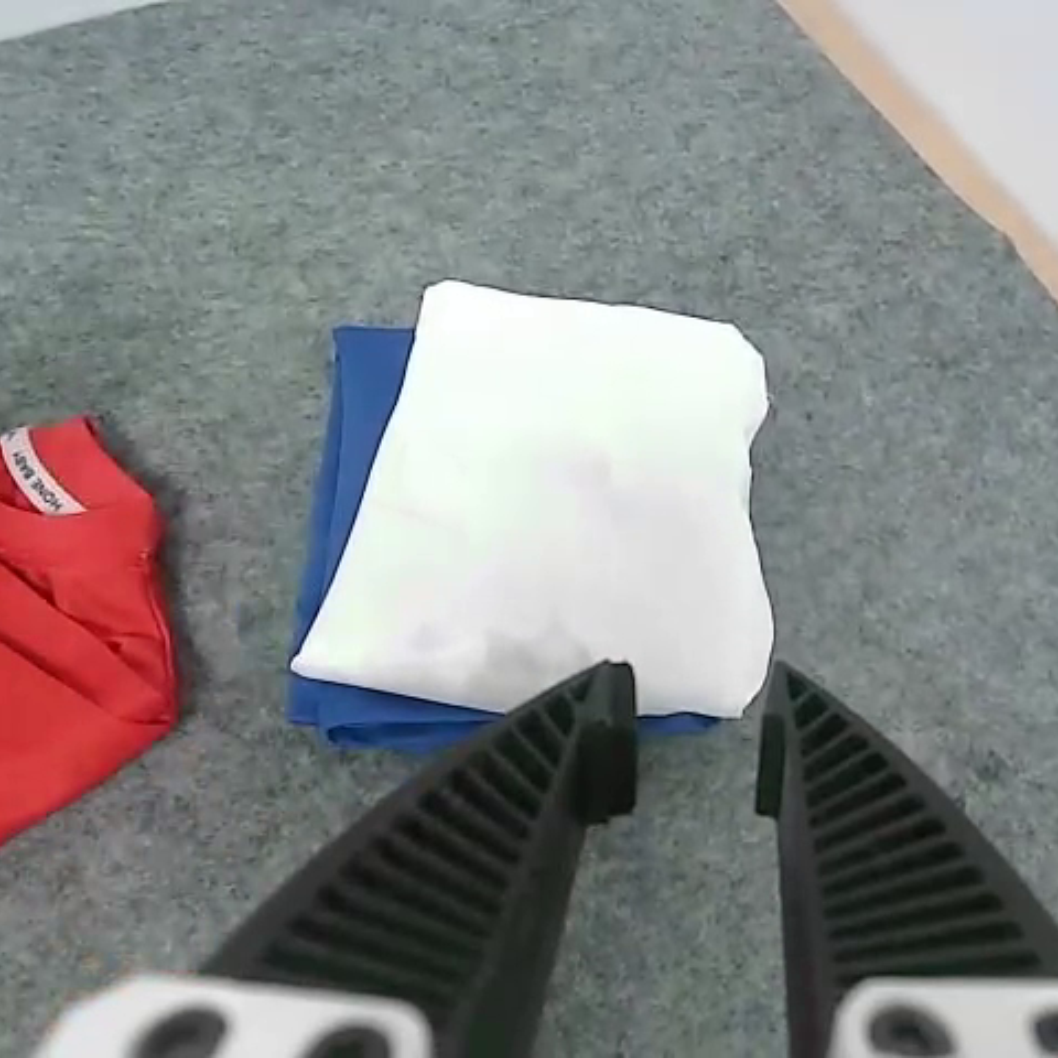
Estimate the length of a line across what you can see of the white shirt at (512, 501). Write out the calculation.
True span ≈ 11.9 cm
Edges: (368, 482), (752, 535)
Span in pixels = sqrt((752 - 368)^2 + (535 - 482)^2) = 388 px
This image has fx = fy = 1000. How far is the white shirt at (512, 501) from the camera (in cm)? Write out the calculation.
Depth = focal length * true span / span in pixels = 1000 * 11.9 / 388 = 30.7 cm
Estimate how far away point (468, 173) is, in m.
0.387
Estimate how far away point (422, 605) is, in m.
0.286
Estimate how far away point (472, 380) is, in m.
0.320
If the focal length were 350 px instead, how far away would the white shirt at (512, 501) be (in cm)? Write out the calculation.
Depth = focal length * true span / span in pixels = 350 * 11.9 / 388 = 10.7 cm
